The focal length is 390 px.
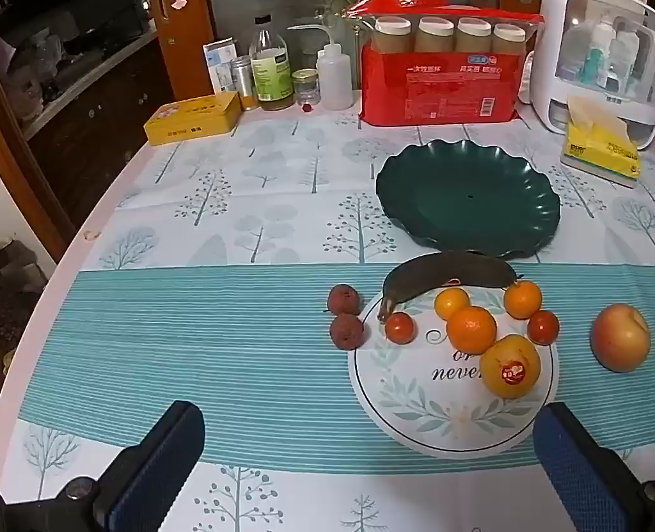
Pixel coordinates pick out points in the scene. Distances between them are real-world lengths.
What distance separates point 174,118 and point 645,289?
810 millimetres

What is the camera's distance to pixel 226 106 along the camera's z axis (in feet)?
2.23

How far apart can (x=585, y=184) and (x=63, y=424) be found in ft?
2.51

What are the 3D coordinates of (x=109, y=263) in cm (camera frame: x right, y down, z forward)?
(-30.4, -0.9, 49.0)

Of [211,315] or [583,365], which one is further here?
[211,315]

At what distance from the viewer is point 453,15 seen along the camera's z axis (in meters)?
0.50

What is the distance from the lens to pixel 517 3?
0.60 m

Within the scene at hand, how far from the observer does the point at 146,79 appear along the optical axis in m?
1.78

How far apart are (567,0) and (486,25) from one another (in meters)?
0.15

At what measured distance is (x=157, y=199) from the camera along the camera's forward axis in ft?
1.89

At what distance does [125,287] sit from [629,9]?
3.095ft

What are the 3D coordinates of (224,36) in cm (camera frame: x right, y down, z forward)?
(-23.1, -49.4, 72.6)

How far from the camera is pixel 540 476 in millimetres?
254

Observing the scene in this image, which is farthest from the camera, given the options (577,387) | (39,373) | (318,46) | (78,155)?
(78,155)

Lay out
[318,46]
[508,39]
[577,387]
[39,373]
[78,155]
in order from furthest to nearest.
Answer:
[78,155], [318,46], [508,39], [39,373], [577,387]

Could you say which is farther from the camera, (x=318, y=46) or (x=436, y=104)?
(x=318, y=46)

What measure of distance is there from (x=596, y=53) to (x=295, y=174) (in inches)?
23.90

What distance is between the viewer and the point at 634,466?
0.774ft

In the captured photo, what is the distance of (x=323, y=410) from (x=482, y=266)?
0.21 metres

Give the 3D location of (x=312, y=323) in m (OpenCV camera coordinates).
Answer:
(-0.015, 0.057, 0.388)

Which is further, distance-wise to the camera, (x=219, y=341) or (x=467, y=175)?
(x=467, y=175)

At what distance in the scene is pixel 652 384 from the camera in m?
0.28

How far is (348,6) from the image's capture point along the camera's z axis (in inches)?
26.53
